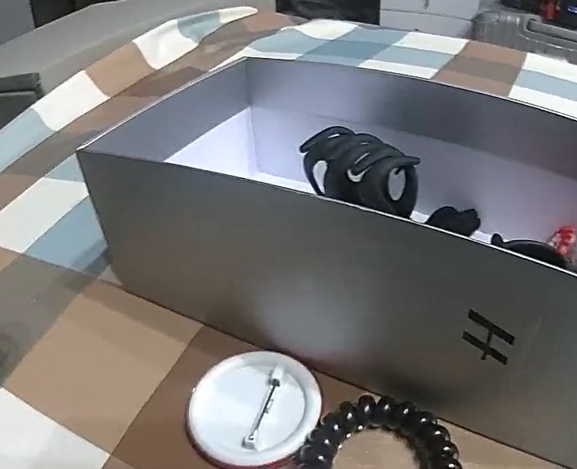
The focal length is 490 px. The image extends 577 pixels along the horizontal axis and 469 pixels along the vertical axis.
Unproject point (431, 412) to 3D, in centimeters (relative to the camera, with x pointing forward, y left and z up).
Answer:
(13.0, -4.1, -5.1)

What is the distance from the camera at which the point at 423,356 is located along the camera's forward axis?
0.394ft

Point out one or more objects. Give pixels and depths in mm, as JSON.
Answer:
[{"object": "white pin badge", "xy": [253, 409], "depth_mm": 138}, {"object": "silver box", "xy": [368, 316], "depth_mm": 123}]

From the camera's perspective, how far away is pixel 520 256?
90 mm

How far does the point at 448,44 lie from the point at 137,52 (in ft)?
1.014

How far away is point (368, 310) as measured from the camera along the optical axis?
0.122m

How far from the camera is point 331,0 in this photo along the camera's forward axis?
1.815 metres

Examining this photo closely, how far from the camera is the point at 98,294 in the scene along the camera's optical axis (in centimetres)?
19.6

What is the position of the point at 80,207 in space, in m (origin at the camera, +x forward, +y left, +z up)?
(0.260, 0.117, 0.021)

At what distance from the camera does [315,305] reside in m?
0.133

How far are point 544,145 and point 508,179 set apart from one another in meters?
0.022

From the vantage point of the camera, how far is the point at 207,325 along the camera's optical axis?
0.172 m

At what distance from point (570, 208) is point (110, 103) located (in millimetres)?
368

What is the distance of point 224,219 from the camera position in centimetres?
13.4

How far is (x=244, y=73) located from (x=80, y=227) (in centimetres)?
11.1

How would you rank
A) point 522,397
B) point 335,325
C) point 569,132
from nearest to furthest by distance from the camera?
point 522,397 < point 335,325 < point 569,132

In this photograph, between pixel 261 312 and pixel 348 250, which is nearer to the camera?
pixel 348 250

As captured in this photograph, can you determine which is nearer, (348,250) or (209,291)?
(348,250)
